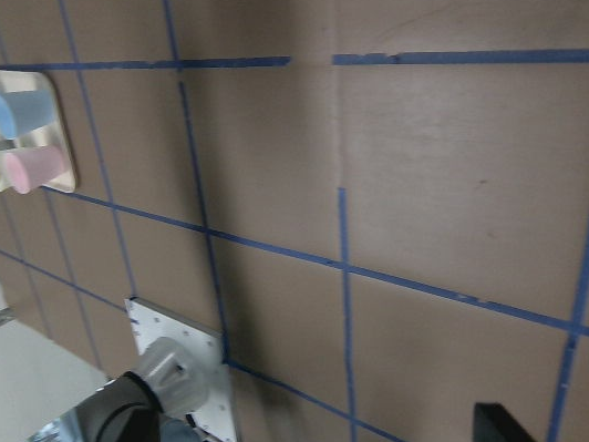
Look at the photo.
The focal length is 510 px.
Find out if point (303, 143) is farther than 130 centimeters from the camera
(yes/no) No.
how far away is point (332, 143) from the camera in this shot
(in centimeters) Depth: 56.0 centimeters.
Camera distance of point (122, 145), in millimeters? 808 millimeters, roughly.
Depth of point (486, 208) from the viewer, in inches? The camera is 19.1 inches from point (486, 208).
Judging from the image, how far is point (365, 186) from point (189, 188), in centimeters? 29.6 centimeters or so.
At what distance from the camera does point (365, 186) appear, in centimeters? Looks like 55.6 centimeters.
